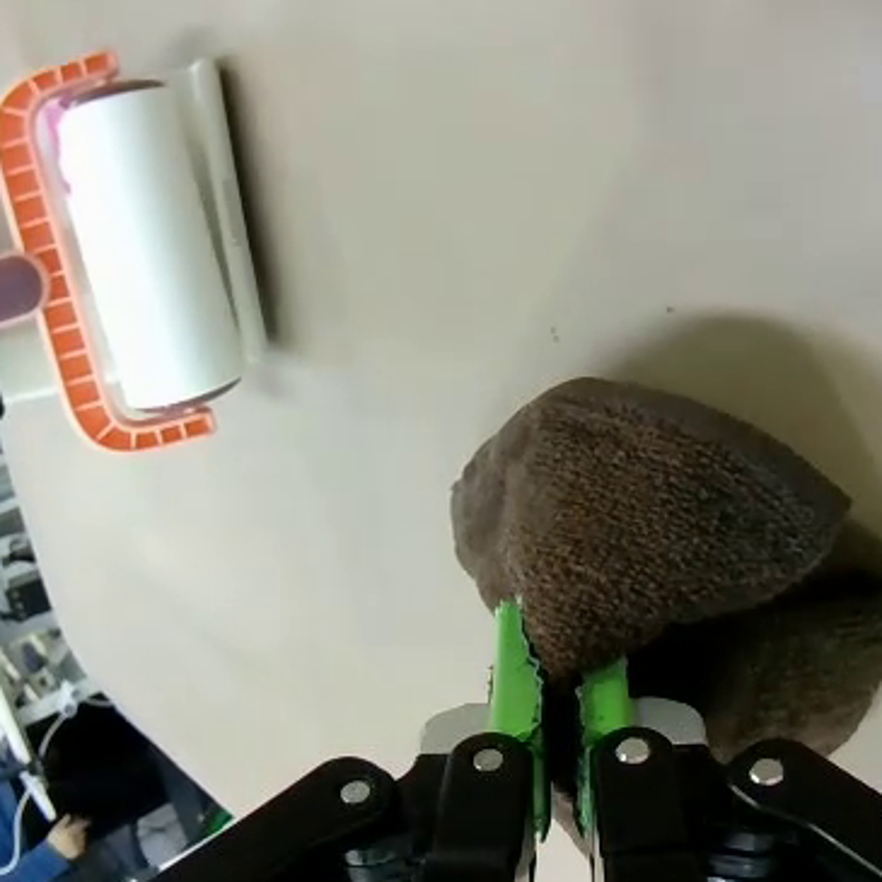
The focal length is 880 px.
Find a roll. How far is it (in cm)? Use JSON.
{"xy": [124, 163], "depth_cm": 24.4}
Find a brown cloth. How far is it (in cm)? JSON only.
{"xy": [656, 532], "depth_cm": 13.1}
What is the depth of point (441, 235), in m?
0.231
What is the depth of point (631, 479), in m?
0.135
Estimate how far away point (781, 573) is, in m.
0.133
